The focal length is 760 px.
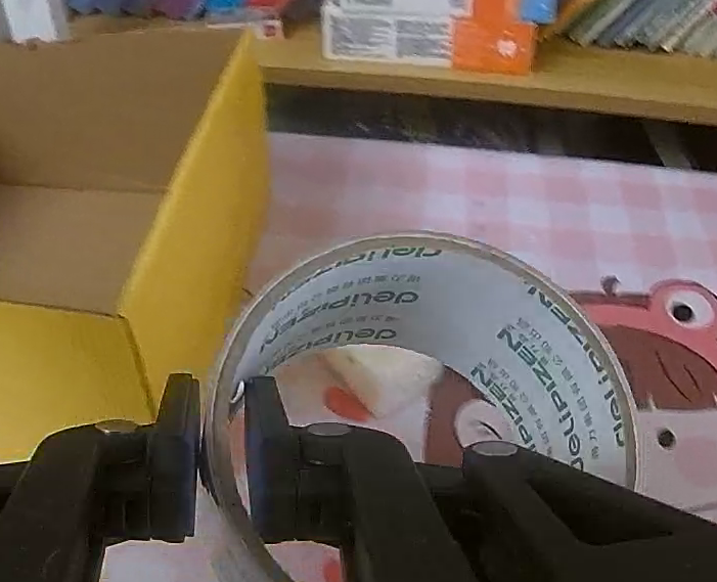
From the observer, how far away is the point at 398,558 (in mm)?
70

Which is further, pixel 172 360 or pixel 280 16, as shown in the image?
pixel 280 16

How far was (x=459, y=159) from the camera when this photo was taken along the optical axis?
50.0 centimetres

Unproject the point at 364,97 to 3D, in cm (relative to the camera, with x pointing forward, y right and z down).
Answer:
(60.4, 0.7, -15.5)

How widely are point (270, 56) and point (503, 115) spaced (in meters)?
0.18

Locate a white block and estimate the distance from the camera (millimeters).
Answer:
[384, 375], 373 millimeters

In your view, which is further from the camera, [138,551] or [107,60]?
[107,60]

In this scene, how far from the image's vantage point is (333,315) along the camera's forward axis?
0.15 meters

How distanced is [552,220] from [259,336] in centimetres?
35.5

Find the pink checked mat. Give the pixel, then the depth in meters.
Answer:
[701,248], 0.439 meters

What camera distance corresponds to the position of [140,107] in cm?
42.4

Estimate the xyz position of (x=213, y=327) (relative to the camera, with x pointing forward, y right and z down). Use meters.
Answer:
(0.354, -0.068, 0.018)

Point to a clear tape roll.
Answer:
(445, 329)

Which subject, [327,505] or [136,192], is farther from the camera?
[136,192]

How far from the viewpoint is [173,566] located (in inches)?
11.74

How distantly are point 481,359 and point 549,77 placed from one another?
38.9 centimetres

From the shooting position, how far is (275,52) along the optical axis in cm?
52.4

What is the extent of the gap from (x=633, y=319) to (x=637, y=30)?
9.50 inches

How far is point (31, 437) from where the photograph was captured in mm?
301

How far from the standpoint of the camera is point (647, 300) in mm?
409
